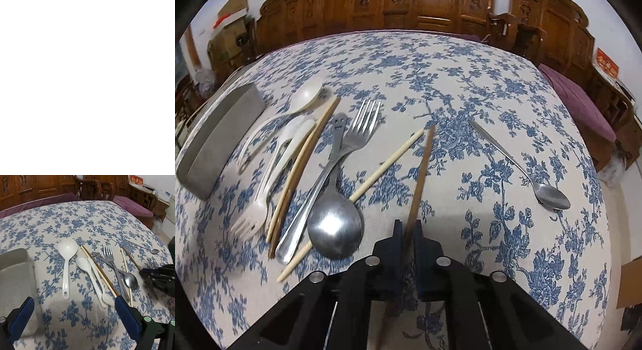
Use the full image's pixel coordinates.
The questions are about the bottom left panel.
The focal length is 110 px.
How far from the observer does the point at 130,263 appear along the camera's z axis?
12.13 inches

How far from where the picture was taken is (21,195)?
2.723 ft

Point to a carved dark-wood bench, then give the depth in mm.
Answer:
(44, 183), 865 mm

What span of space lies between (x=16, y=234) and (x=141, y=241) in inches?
19.74

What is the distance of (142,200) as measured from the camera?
1.096m

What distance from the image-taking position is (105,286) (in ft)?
0.825

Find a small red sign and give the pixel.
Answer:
(136, 179)

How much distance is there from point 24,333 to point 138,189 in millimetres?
1697

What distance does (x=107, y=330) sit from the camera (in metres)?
0.184

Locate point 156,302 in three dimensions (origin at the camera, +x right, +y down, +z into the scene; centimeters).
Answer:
(19.4, 10.3, 23.4)

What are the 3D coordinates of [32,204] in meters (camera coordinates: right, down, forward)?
(-0.507, -0.574, 0.823)

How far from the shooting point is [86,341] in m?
0.167

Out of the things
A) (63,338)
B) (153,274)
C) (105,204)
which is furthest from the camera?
(105,204)

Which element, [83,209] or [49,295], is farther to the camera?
[83,209]

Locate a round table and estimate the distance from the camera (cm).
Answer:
(92, 223), 42.9 cm

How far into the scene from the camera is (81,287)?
0.242 m

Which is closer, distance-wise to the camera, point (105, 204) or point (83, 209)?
point (83, 209)

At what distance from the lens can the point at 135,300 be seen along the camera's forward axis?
23.3cm

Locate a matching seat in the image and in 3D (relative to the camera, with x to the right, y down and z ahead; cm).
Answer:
[132,202], at (58.1, -75.6, 110.1)

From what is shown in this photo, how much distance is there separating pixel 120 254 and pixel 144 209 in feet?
3.356

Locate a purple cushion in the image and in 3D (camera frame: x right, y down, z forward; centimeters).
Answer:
(33,202), at (-53.2, -63.9, 86.9)

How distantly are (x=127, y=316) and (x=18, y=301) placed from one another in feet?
0.740
